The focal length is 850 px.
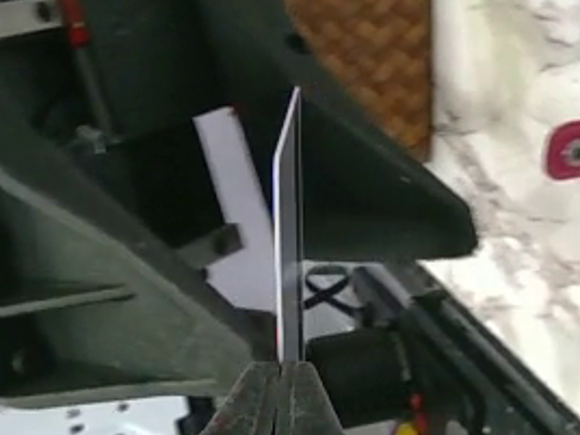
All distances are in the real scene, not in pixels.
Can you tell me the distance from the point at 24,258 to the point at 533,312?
26.2 cm

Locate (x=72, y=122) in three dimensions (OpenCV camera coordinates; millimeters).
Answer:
(-61, -26, 241)

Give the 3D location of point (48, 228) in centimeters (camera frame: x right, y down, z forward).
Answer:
(-5.4, 0.3, 19.2)

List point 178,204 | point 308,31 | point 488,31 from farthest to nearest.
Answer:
point 308,31 > point 488,31 > point 178,204

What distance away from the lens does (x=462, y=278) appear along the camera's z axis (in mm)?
465

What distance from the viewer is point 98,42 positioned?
0.23m

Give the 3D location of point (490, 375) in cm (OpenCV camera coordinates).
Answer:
(10.8, 8.6, 45.3)

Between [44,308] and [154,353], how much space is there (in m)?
0.03

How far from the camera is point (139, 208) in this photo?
0.806 feet

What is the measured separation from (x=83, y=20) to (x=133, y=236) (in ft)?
0.27

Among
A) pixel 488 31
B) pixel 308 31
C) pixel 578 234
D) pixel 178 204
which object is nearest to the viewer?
pixel 178 204

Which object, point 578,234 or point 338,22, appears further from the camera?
point 338,22

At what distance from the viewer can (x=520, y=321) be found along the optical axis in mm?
406

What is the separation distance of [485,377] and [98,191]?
1.068ft

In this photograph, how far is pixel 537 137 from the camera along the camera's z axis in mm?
368

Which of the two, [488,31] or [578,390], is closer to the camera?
[578,390]

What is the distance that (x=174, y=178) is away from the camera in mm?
259

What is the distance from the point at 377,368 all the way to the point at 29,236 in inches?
14.39

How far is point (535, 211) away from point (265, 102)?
0.587 ft

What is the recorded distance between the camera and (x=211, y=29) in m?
0.26

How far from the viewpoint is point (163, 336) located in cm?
17.7

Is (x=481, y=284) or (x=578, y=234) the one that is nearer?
(x=578, y=234)

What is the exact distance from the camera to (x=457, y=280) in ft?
1.55
